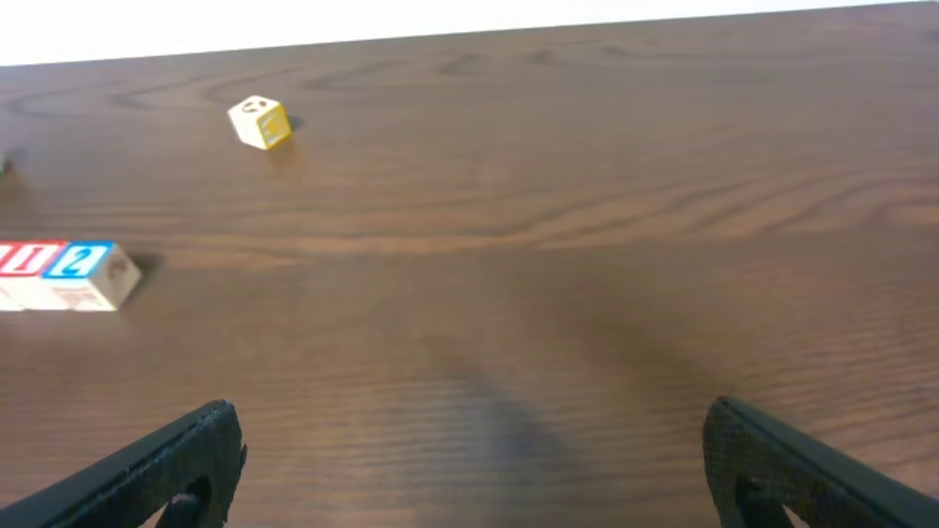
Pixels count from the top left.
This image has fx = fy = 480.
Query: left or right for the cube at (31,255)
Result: left
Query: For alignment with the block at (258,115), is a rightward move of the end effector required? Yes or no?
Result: no
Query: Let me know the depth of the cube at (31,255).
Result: 0.276 m
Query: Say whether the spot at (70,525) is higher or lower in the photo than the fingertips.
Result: lower
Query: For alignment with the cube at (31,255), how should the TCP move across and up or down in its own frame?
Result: left 0.255 m and down 0.040 m
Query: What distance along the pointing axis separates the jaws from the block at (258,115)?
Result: 0.315 m
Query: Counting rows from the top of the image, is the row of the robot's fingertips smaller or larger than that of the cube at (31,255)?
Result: larger
